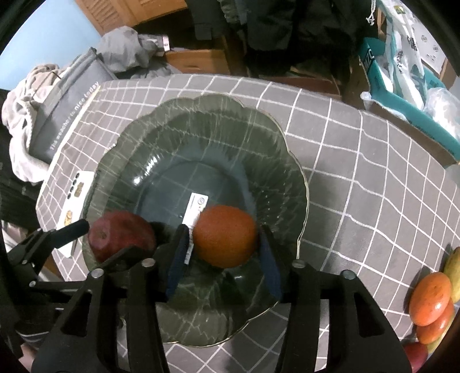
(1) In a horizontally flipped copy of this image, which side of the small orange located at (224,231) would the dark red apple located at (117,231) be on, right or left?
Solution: Right
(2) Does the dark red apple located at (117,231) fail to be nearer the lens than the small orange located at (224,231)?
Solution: Yes
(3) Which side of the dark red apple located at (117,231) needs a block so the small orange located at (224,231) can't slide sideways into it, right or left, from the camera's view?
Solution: Right
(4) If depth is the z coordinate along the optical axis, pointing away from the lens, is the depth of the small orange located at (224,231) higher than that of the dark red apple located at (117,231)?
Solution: No
